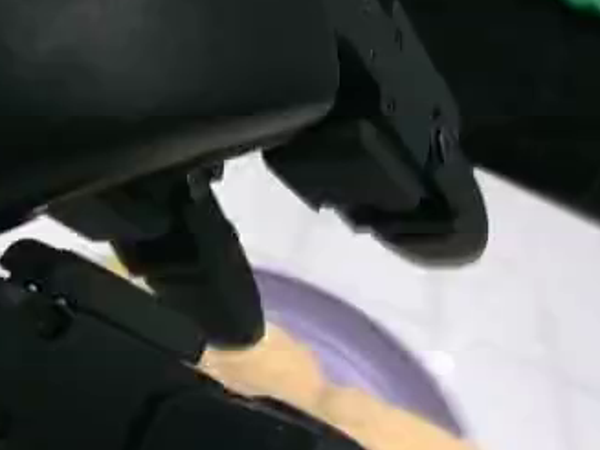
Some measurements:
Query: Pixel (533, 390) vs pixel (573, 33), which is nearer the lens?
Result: Pixel (533, 390)
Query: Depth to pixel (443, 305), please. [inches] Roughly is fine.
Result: 18 in
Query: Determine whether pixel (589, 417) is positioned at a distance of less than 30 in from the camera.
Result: Yes
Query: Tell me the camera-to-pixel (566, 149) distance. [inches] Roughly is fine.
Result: 33 in
